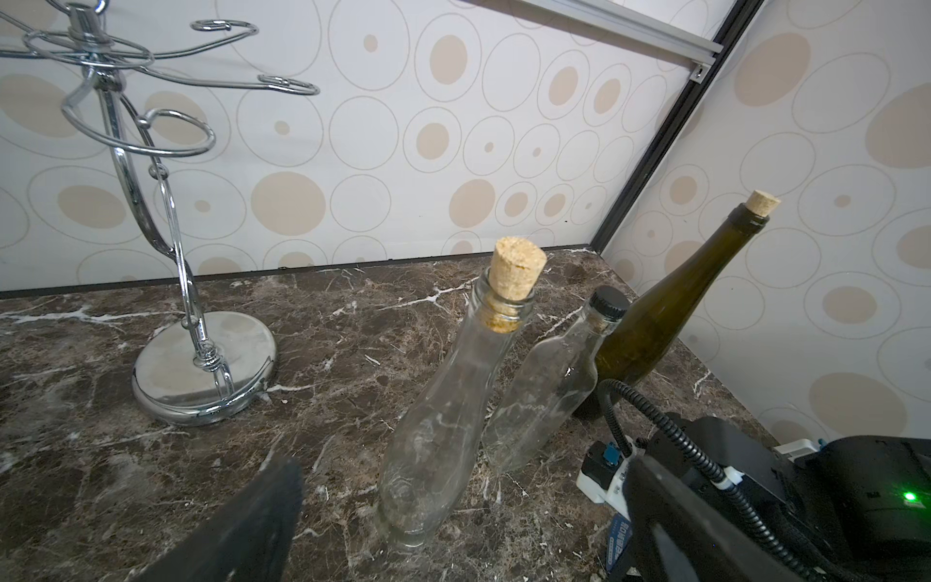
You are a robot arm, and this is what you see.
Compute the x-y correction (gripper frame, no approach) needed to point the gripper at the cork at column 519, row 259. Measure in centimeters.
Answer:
right by 2.3 centimeters, up by 3.8 centimeters
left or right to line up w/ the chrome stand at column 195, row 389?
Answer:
left
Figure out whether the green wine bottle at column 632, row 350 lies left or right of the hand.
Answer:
right
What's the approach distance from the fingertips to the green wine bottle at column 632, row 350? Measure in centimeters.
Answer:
about 26.7 centimeters
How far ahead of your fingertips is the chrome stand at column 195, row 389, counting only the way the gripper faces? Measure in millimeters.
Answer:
about 217 millimeters
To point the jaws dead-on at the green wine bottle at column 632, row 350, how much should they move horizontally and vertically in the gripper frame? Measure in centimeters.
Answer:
right by 21.2 centimeters, down by 15.8 centimeters
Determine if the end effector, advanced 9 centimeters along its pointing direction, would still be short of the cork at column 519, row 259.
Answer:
no
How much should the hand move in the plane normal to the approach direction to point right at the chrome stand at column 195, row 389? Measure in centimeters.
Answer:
left by 29.9 centimeters, down by 17.1 centimeters
